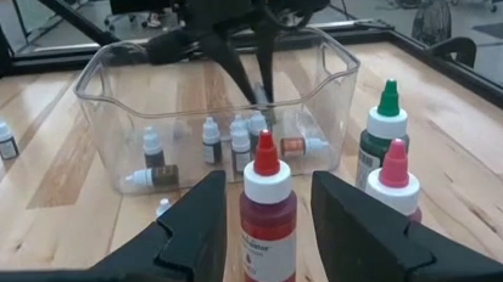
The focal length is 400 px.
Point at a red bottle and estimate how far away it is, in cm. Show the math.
Pixel: (267, 219)
Opposite edges: (240, 218), (296, 218)
Span in pixels = 296 − 240 = 56 px
Physical span ≈ 3.3 cm
Distance from the camera = focal length × physical span / span in pixels = 400 × 3.3 / 56 = 23.6 cm
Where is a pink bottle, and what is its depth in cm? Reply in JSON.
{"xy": [393, 180], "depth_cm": 20.7}
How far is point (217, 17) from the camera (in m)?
0.34
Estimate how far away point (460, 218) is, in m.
0.32
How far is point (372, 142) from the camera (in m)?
0.29
